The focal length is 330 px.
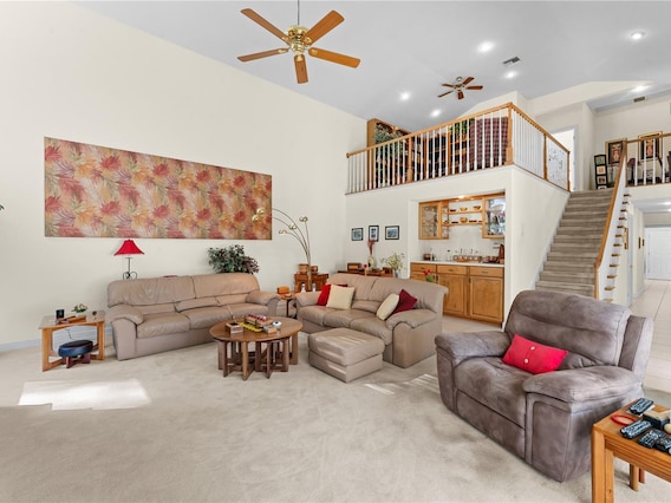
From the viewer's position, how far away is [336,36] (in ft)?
18.3

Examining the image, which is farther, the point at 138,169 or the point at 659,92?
the point at 659,92

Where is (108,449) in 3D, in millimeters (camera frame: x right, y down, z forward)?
(-1508, 1311, 2205)

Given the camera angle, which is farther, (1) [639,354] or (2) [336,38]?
(2) [336,38]

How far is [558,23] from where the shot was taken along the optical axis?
18.3ft

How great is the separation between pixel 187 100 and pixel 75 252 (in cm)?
296

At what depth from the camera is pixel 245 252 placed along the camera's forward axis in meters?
6.37

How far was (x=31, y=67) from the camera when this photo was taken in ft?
14.3

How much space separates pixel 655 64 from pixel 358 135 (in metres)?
5.75

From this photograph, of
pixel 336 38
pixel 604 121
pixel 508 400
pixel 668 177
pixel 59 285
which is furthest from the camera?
pixel 604 121

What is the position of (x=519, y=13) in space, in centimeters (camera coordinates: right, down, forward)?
(301, -391, 543)

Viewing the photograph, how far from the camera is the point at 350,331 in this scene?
378cm

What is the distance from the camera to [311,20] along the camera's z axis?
5204 millimetres

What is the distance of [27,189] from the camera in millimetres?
4326

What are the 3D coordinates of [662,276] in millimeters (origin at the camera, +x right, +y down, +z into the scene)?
(12384, 962, 12535)

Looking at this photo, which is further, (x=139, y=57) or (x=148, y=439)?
(x=139, y=57)

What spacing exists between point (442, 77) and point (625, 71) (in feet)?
11.4

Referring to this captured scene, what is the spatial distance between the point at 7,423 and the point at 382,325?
10.9 ft

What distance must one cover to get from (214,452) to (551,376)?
7.06 ft

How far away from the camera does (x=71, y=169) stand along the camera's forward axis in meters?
4.62

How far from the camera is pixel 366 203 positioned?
25.0ft

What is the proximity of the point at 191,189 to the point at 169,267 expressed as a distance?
4.49 ft

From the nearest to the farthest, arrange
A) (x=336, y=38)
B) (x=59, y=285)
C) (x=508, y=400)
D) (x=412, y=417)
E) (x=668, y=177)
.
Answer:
(x=508, y=400) → (x=412, y=417) → (x=59, y=285) → (x=336, y=38) → (x=668, y=177)
